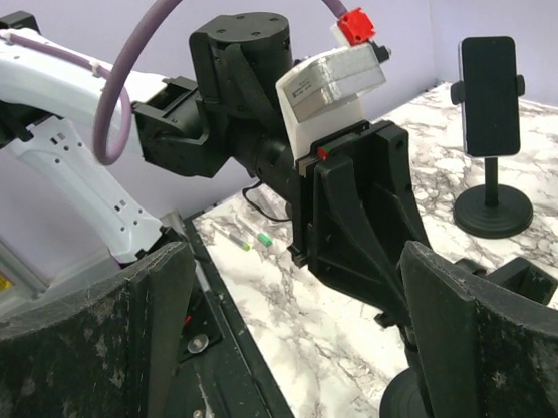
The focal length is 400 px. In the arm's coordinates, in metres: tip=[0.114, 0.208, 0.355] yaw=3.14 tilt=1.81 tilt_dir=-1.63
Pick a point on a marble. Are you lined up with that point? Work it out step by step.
Marble: at (332, 362)
Spot straight below the gripper: below the image
Gap right in the image ≈ -0.058 m
Gap up in the image ≈ 0.167 m
Image right, in the arm's axes = (cos(yaw), sin(yaw)) = (cos(3.14), sin(3.14)) = (-1.000, 0.002)
Image up, in the arm's axes = (-sin(yaw), cos(yaw)) = (-0.002, -1.000)
Move = gap right * image right + gap up * image up = -0.058 * (-1.000, 0.002) + 0.167 * (-0.002, -1.000) = (0.058, -0.167) m
Goal = tip + move = (0.114, 0.208) + (0.058, -0.167) = (0.172, 0.041) m
Length of the move = sqrt(0.058^2 + (-0.167)^2) = 0.177 m
Lined up (within 0.02 m)? 0.177 >= 0.02, so no
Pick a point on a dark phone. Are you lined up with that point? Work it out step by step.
Dark phone: at (489, 57)
Spot straight below the gripper: below the image
Gap right in the image ≈ 0.204 m
Gap up in the image ≈ 0.371 m
Image right, in the arm's axes = (cos(yaw), sin(yaw)) = (cos(3.14), sin(3.14)) = (-1.000, 0.002)
Image up, in the arm's axes = (-sin(yaw), cos(yaw)) = (-0.002, -1.000)
Move = gap right * image right + gap up * image up = 0.204 * (-1.000, 0.002) + 0.371 * (-0.002, -1.000) = (-0.205, -0.371) m
Goal = tip + move = (0.114, 0.208) + (-0.205, -0.371) = (-0.091, -0.163) m
Length of the move = sqrt((-0.205)^2 + (-0.371)^2) = 0.424 m
Lined up (within 0.02 m)? 0.424 >= 0.02, so no
